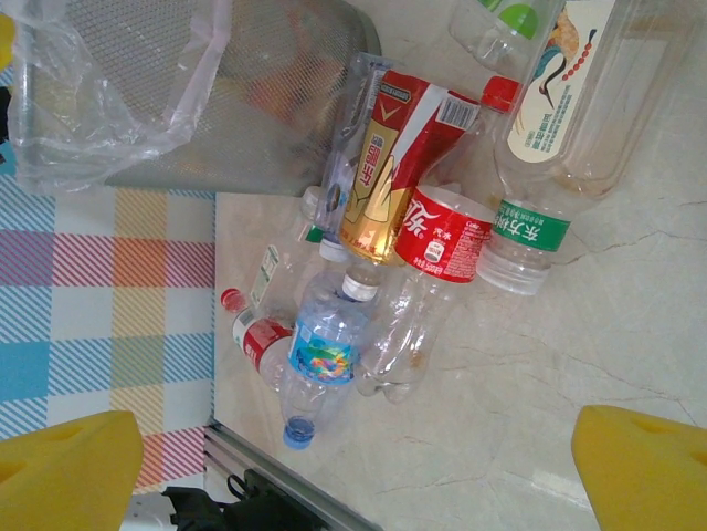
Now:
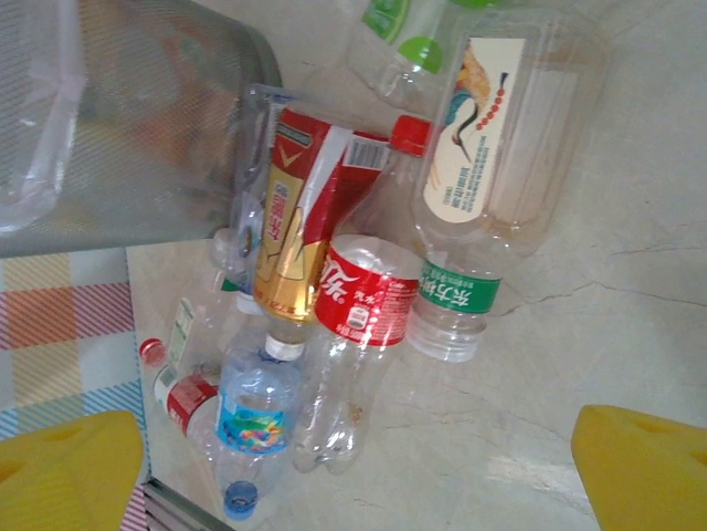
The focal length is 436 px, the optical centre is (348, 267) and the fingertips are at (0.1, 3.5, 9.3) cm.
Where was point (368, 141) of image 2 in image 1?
[460, 101]
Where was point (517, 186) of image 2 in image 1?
[595, 130]
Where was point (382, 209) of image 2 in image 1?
[465, 165]
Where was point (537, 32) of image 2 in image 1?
out of view
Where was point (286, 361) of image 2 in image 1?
[360, 301]
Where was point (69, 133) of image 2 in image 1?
[210, 78]
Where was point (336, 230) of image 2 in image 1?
[421, 179]
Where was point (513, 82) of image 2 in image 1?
[600, 37]
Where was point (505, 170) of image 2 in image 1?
[585, 115]
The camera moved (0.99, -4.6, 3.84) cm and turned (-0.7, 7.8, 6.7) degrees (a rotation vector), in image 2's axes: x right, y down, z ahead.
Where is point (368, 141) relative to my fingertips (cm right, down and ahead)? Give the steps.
Match in image 1: (460, 101)
Lens distortion: small
Without the rotation = (460, 101) rotated by (0.7, -7.8, -6.7) degrees = (379, 90)
Parallax in y = 90 − 141 = -51 px
Pixels from centre = 90 − 267 = -177 px
Depth = (focal length × move down − pixels from centre × move ahead) / parallax = (436 × (-4.6) − (-177) × 3.84) / (-51) = (-2005.6 − (-679.68)) / (-51) = -1325.92 / (-51) = 26.0 cm
Right of the camera = (x − centre x) × depth / focal length = (368 − 348) × 26.0 / 436 = 1.2 cm
Down from the camera = (y − centre y) × depth / focal length = (141 − 267) × 26.0 / 436 = -7.5 cm
Offset = (right, down, depth) − fingertips = (1.2, -7.5, 26.0) − (0.1, 3.5, 9.3) = (1.1, -11.0, 16.7) cm
Between the fingers? no
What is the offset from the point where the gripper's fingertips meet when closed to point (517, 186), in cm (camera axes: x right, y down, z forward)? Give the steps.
Match in image 1: (595, 130)
Lens distortion: small
Without the rotation = (595, 130) rotated by (0.7, -7.8, -6.7) degrees = (506, 110)
Parallax in y = 110 − 186 = -76 px
Pixels from centre = 110 − 267 = -157 px
Depth = (focal length × move down − pixels from centre × move ahead) / parallax = (436 × (-4.6) − (-157) × 3.84) / (-76) = (-2005.6 − (-602.88)) / (-76) = -1402.72 / (-76) = 18.5 cm
Right of the camera = (x − centre x) × depth / focal length = (517 − 348) × 18.5 / 436 = 7.2 cm
Down from the camera = (y − centre y) × depth / focal length = (186 − 267) × 18.5 / 436 = -3.4 cm
Offset = (right, down, depth) − fingertips = (7.2, -3.4, 18.5) − (0.1, 3.5, 9.3) = (7.1, -6.9, 9.2) cm
Between the fingers? no
